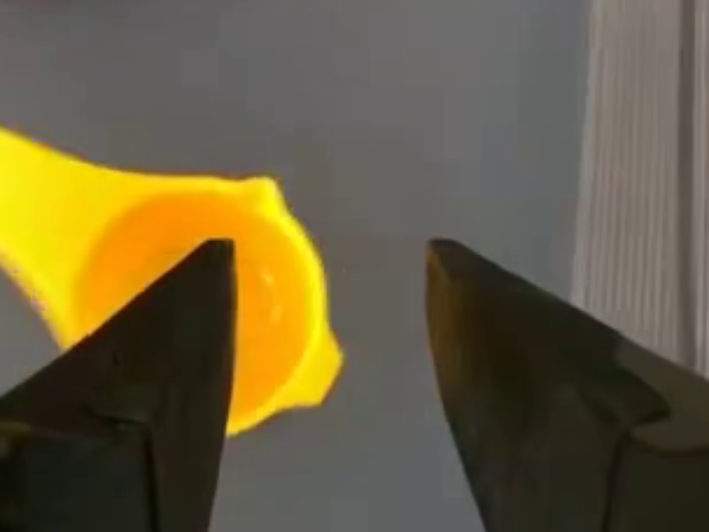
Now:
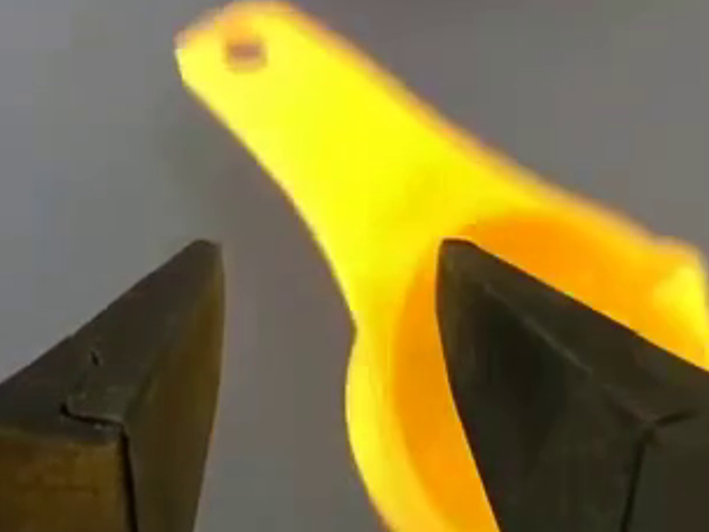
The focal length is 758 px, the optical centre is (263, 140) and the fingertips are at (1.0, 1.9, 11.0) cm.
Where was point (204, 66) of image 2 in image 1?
out of view
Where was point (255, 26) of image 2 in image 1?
out of view
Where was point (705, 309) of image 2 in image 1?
[283, 214]
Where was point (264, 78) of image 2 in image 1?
out of view
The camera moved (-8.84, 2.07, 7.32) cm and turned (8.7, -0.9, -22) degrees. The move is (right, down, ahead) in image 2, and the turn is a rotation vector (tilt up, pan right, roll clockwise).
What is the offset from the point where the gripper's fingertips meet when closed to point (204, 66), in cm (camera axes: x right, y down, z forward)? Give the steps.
Same point in image 1: out of view, so can't triangulate
Estimated depth ≈ 15.0 cm
Right of the camera = (x − centre x) × depth / focal length = (204 − 263) × 15.0 / 758 = -1.2 cm
Down from the camera = (y − centre y) × depth / focal length = (66 − 140) × 15.0 / 758 = -1.5 cm
Offset = (right, down, depth) − fingertips = (-1.2, -1.5, 15.0) − (1.0, 1.9, 11.0) = (-2.2, -3.4, 4.0) cm
Is that point where the fingertips would close? no
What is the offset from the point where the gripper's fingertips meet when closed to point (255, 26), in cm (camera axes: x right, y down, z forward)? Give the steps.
Same point in image 1: out of view, so can't triangulate
Estimated depth ≈ 15.4 cm
Right of the camera = (x − centre x) × depth / focal length = (255 − 263) × 15.4 / 758 = -0.2 cm
Down from the camera = (y − centre y) × depth / focal length = (26 − 140) × 15.4 / 758 = -2.3 cm
Offset = (right, down, depth) − fingertips = (-0.2, -2.3, 15.4) − (1.0, 1.9, 11.0) = (-1.2, -4.2, 4.4) cm
Is that point where the fingertips would close? no
